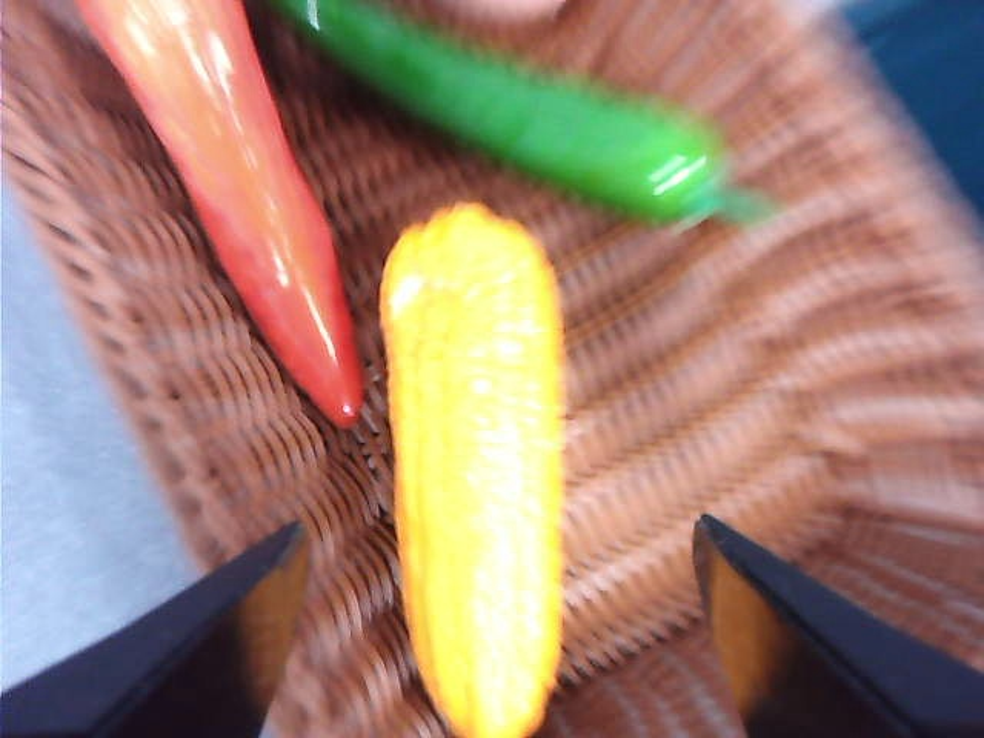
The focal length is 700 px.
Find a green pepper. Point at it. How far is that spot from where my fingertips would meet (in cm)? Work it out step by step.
Where the fingertips would meet: at (509, 537), depth ~ 12.3 cm
Green pepper: at (540, 122), depth ~ 20.8 cm
Ahead = object depth - fingertip depth = 20.8 - 12.3 = 8.5 cm
Right of the fingertips ~ 1.0 cm
Down from the fingertips ~ -10.3 cm
Total distance = sqrt(ahead**2 + right**2 + down**2) = sqrt(8.5**2 + 1.0**2 + (-10.3)**2) = 13.4 cm
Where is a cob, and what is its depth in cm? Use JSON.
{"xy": [492, 615], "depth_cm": 17.0}
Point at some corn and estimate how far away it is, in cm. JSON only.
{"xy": [472, 463], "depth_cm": 17.3}
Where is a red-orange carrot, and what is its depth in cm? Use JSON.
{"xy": [231, 186], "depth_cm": 19.2}
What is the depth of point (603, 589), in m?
0.215
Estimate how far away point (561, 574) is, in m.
0.215
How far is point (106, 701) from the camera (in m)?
0.072
